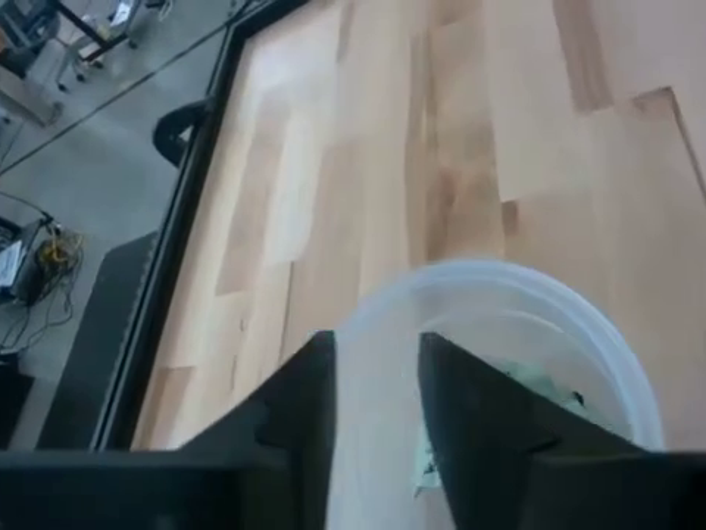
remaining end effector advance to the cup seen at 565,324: 2.5cm.
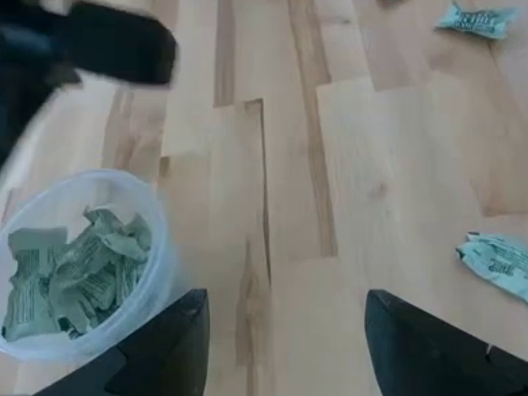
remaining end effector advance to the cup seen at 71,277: 11.0cm.
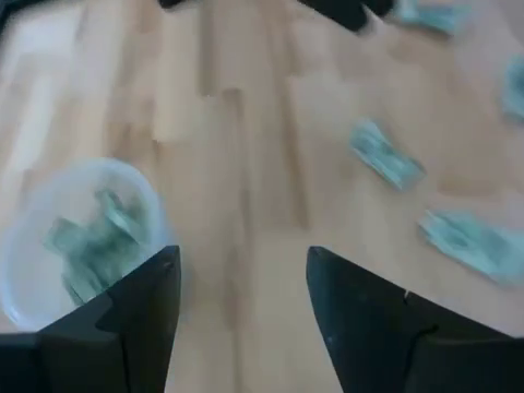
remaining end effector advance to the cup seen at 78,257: 9.3cm.
